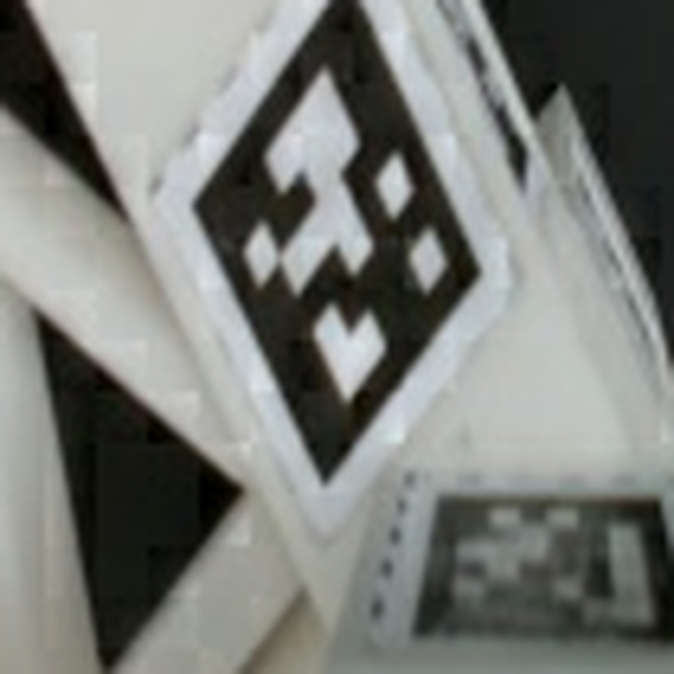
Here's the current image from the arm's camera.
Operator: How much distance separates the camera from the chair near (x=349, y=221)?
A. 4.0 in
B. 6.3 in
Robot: A
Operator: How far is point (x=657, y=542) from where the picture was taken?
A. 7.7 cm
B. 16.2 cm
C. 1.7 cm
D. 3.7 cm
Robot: A
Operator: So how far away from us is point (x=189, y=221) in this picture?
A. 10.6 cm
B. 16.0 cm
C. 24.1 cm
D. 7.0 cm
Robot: A
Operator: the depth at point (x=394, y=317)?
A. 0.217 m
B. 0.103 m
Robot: B
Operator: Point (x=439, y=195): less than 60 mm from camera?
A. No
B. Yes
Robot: A
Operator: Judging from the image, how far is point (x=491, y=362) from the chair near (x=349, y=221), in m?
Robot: 0.016 m
